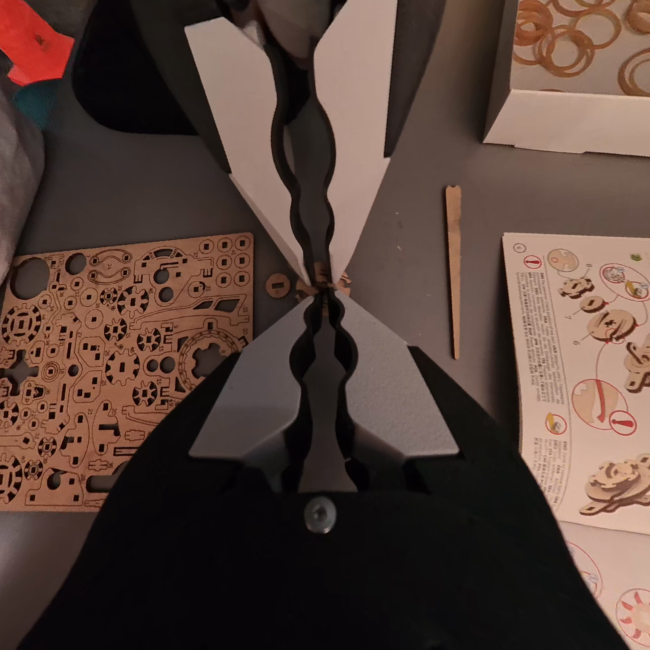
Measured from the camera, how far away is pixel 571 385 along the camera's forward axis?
0.421 feet

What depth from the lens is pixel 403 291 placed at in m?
0.162

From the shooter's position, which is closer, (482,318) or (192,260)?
(482,318)

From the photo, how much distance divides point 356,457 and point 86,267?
0.220 m

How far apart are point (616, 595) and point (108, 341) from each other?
298 millimetres

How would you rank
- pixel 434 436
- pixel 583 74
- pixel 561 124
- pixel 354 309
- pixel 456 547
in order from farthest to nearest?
pixel 583 74, pixel 561 124, pixel 354 309, pixel 434 436, pixel 456 547

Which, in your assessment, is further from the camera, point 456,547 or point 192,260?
point 192,260

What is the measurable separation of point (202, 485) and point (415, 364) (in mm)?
69

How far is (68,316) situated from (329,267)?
0.181 m

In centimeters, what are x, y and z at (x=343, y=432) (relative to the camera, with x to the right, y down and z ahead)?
(0.5, 2.9, 7.3)

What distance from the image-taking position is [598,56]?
0.170 m

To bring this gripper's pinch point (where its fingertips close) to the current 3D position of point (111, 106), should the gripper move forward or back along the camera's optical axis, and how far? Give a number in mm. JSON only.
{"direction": "forward", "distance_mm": 45}

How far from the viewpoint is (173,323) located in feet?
0.569

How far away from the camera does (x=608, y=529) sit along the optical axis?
5.03 inches

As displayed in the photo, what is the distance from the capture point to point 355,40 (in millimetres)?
83

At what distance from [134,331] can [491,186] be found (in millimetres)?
241

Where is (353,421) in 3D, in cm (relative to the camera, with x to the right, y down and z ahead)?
(0.7, 2.5, 7.2)

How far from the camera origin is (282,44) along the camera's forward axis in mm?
105

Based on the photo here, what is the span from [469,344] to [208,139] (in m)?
0.157

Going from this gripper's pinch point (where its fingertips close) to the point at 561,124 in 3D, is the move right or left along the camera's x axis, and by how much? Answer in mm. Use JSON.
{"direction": "right", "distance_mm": 130}

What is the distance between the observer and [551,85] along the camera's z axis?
6.73 inches

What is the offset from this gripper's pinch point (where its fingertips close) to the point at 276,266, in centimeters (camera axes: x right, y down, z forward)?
(-2.9, -2.4, 2.1)

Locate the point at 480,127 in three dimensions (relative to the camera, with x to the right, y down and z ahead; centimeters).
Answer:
(9.9, -12.6, 17.3)

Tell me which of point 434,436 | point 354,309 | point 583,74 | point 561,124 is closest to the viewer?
point 434,436

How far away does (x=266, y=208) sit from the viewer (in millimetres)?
118

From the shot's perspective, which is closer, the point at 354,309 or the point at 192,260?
the point at 354,309

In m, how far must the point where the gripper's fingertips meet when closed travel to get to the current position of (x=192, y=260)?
0.095
